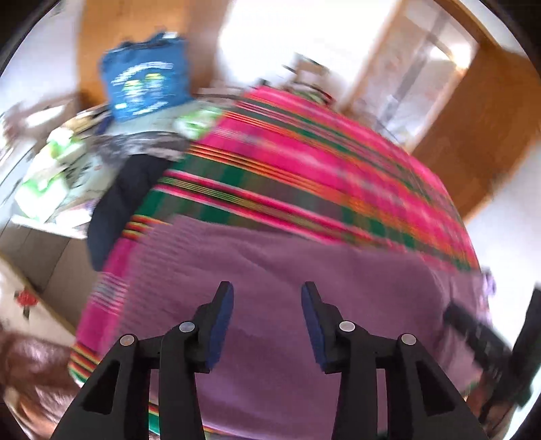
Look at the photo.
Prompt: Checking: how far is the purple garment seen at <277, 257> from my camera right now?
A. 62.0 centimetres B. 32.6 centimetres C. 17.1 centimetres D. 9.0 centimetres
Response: C.

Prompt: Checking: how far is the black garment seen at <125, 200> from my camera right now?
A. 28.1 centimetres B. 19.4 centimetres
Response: A.

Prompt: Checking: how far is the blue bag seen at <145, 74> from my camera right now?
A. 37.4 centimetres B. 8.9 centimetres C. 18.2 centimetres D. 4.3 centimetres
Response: A.

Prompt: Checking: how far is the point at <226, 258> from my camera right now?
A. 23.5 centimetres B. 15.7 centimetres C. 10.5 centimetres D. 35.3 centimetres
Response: B.

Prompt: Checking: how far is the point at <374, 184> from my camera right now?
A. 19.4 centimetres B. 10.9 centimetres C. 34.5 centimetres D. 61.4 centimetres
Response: C.

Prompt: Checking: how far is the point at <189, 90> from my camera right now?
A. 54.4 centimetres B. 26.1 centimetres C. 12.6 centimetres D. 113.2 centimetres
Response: A.

